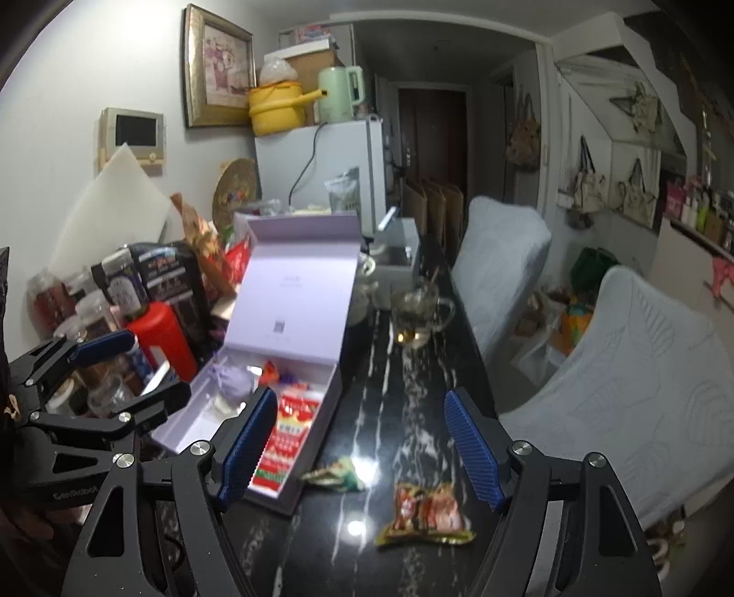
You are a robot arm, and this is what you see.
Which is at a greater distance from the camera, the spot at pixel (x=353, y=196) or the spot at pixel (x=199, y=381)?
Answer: The spot at pixel (x=353, y=196).
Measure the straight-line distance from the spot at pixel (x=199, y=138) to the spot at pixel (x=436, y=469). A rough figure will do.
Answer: About 1078 mm.
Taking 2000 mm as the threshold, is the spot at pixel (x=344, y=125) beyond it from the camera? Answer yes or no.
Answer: No.
